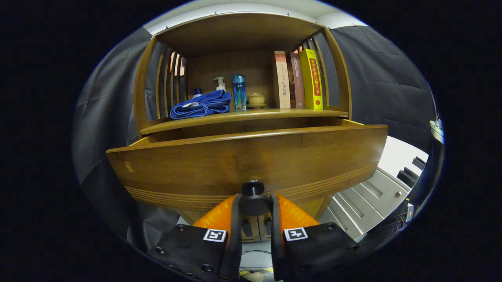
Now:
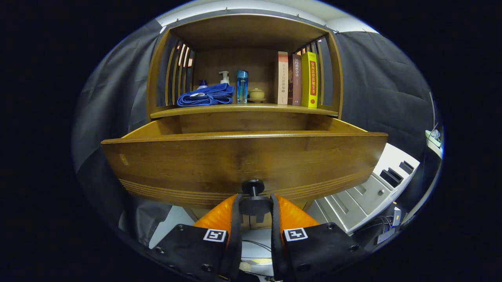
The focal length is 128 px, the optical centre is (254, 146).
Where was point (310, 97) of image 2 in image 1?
[315, 98]
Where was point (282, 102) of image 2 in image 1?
[285, 106]
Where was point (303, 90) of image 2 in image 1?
[306, 91]
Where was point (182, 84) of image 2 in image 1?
[175, 94]
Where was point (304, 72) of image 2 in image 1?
[304, 71]
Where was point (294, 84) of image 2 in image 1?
[296, 85]
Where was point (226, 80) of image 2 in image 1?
[222, 87]
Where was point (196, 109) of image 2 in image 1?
[190, 121]
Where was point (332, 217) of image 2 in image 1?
[347, 223]
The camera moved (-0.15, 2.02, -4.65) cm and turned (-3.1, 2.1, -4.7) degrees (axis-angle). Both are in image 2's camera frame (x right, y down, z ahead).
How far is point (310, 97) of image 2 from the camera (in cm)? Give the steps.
Match in image 1: (315, 98)
Lens distortion: too large to triangulate
Estimated depth ≈ 42.3 cm
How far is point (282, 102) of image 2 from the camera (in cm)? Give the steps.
Match in image 1: (285, 106)
Lens distortion: too large to triangulate
Estimated depth ≈ 48.5 cm
